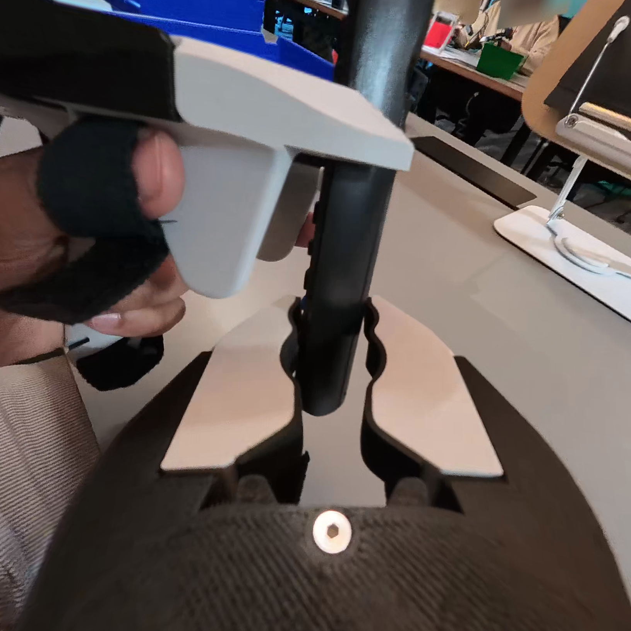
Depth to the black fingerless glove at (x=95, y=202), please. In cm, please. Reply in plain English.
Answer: I'd say 8 centimetres.
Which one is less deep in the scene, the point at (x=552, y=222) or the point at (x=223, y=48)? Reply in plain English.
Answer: The point at (x=223, y=48), it seems.
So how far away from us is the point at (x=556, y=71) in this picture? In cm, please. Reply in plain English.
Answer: Approximately 32 centimetres.
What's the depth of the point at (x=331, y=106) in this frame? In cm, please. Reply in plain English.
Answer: It's roughly 7 centimetres from the lens.
